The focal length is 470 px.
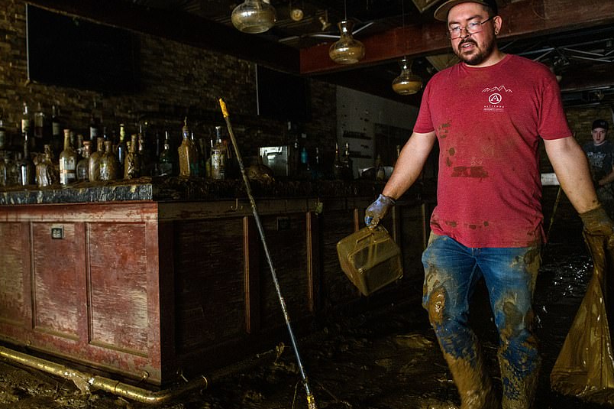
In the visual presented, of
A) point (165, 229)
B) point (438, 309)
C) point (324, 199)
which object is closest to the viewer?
point (438, 309)

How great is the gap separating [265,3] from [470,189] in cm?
267

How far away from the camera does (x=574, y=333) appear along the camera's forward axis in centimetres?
215

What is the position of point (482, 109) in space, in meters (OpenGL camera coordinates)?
(0.70, 0.38, -1.86)

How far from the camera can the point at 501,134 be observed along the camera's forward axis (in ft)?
6.00

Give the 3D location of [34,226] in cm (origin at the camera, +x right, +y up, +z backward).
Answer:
(-186, -15, -320)

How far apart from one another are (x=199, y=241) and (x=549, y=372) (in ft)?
7.07

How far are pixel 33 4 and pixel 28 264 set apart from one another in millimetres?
3159

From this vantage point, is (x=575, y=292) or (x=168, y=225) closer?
(x=168, y=225)

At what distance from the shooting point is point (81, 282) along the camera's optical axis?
9.47 ft

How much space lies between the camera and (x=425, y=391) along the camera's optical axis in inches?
99.1

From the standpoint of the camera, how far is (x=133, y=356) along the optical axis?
2.61 metres

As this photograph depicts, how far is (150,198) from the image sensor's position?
240cm

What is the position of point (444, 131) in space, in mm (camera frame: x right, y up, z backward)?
(586, 308, -1976)

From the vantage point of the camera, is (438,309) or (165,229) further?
(165,229)

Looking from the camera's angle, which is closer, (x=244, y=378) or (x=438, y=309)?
(x=438, y=309)

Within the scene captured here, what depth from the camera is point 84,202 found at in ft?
8.97

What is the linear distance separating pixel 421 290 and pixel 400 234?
73 centimetres

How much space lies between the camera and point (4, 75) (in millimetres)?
4795

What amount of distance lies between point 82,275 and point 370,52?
5.26 meters

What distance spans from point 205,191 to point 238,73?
16.7 feet

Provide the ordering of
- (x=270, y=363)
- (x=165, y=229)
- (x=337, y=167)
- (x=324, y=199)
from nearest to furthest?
1. (x=165, y=229)
2. (x=270, y=363)
3. (x=324, y=199)
4. (x=337, y=167)

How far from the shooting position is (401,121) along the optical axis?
11.1 metres
